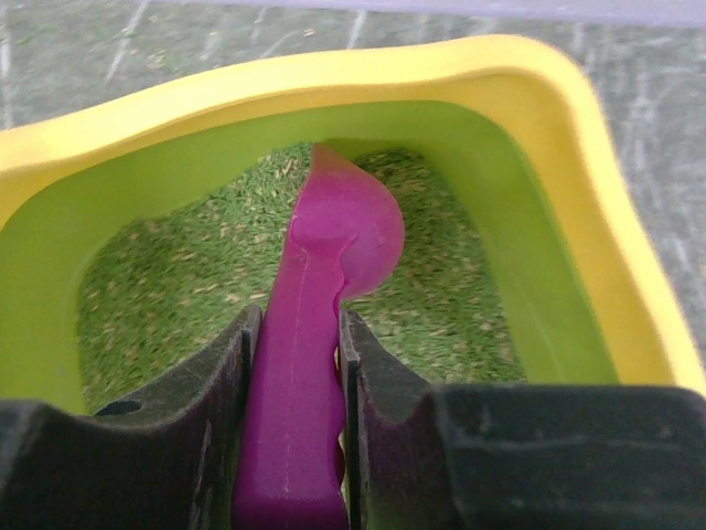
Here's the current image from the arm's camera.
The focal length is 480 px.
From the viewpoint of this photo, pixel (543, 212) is 23.9 cm away.
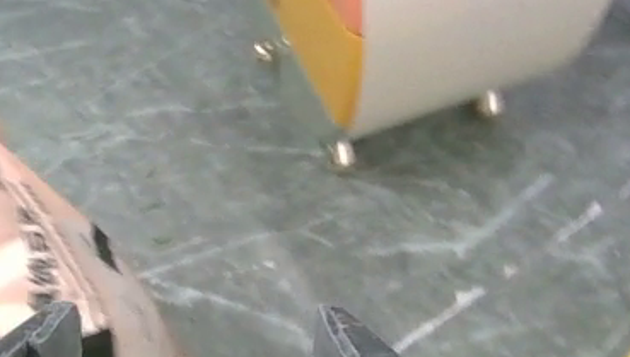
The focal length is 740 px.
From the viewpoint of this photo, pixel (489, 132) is 59.5 cm away.
